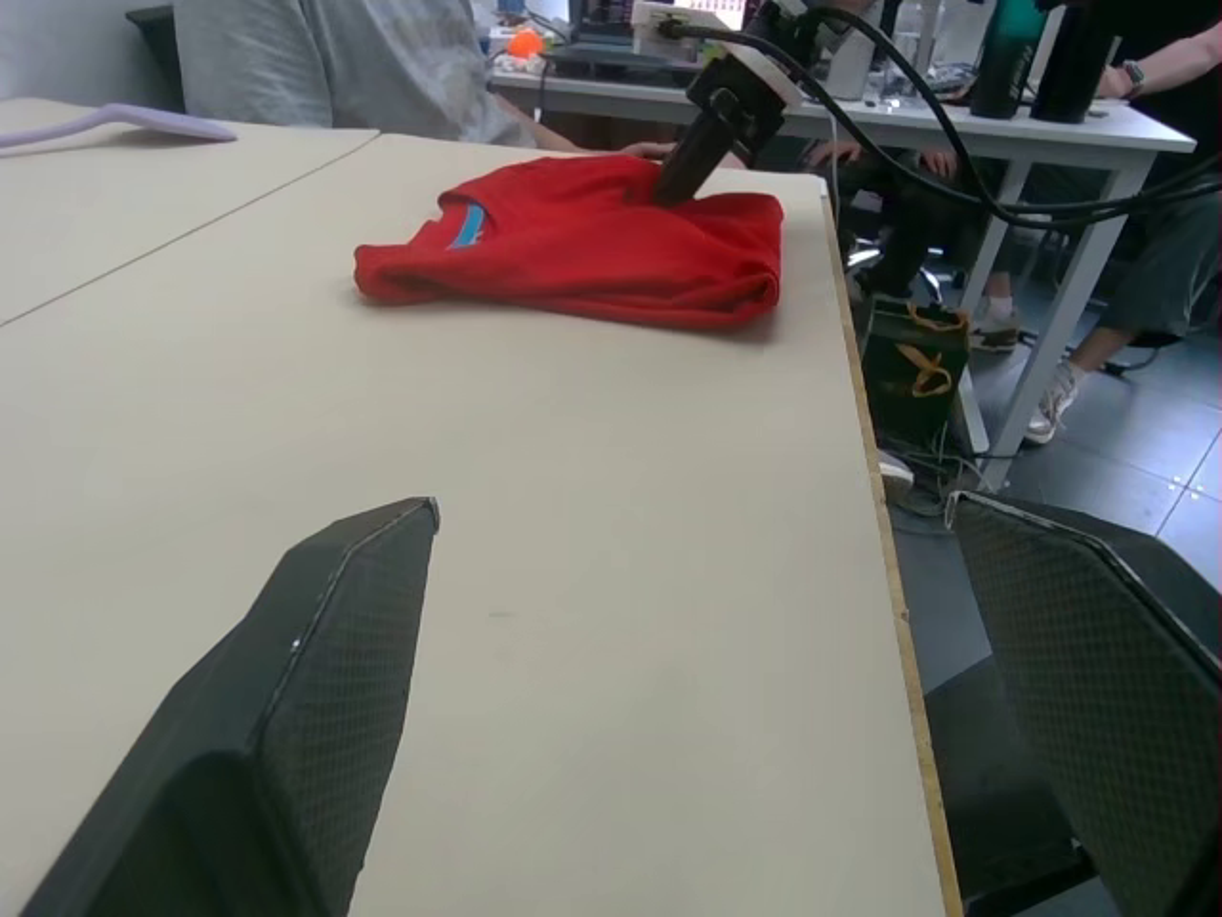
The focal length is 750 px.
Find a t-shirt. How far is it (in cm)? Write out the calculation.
Pixel: (384, 65)
Endpoints: (180, 46), (484, 72)
Size in the image = √((484 − 180)² + (72 − 46)²) = 305 px
Real size ≈ 32.3 cm
Distance = focal length × real size / size in the image = 750 × 32.3 / 305 = 79.4 cm
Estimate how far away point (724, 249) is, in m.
0.396
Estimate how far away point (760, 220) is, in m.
0.465
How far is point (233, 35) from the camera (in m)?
0.789
